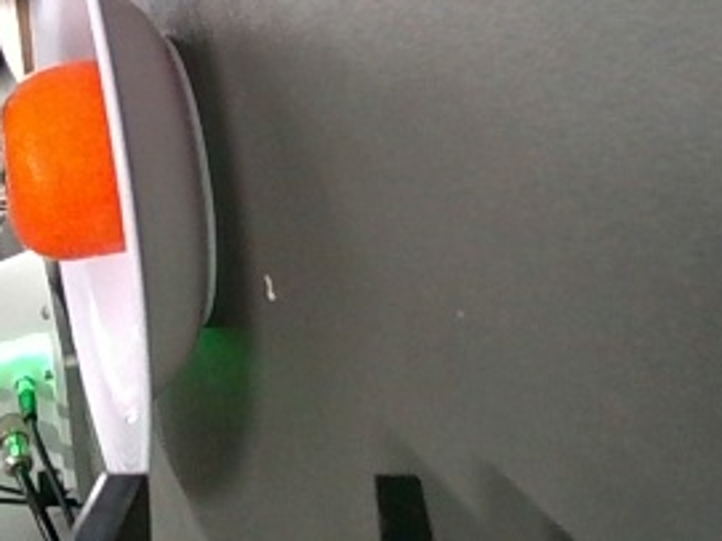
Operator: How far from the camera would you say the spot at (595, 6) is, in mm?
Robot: 126 millimetres
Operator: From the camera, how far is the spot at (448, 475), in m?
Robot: 0.191 metres
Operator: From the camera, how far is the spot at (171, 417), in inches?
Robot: 17.7 inches
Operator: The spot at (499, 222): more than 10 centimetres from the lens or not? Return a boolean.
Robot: True
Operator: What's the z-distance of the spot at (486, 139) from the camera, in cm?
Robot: 15.7 centimetres
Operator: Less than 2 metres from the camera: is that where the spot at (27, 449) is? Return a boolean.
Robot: True
